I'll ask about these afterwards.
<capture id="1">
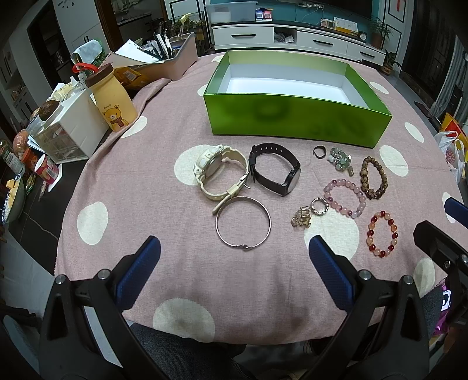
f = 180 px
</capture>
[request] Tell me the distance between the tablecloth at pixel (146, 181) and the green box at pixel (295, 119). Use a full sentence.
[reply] The distance separating the tablecloth at pixel (146, 181) and the green box at pixel (295, 119) is roughly 0.223 m.
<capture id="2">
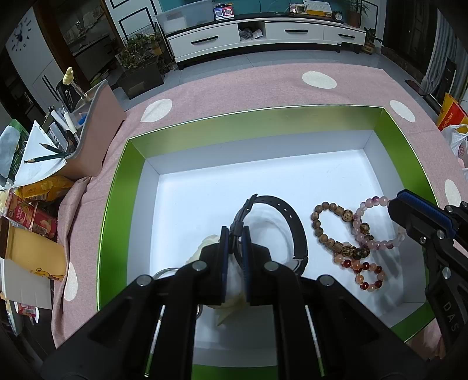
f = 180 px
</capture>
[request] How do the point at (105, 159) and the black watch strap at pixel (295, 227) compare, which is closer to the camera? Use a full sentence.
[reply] Comparing how far the point at (105, 159) and the black watch strap at pixel (295, 227) are from the camera, the nearer is the black watch strap at pixel (295, 227).
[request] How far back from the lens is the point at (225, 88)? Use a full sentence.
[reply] In camera coordinates, the point at (225, 88) has a depth of 0.293 m.
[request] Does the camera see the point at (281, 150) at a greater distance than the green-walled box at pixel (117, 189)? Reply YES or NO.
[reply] YES
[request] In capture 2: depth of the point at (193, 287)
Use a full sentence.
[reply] The point at (193, 287) lies at roughly 0.065 m from the camera.
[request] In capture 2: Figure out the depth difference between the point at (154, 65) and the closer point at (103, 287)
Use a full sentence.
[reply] The extra depth of the point at (154, 65) over the point at (103, 287) is 1.024 m.
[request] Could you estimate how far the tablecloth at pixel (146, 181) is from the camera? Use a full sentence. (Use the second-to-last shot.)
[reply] The camera is separated from the tablecloth at pixel (146, 181) by 0.233 m.
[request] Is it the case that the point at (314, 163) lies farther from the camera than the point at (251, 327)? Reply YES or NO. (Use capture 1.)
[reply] YES
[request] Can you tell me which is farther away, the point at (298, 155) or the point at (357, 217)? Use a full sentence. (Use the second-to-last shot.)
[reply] Out of the point at (298, 155) and the point at (357, 217), the one further from the camera is the point at (298, 155).
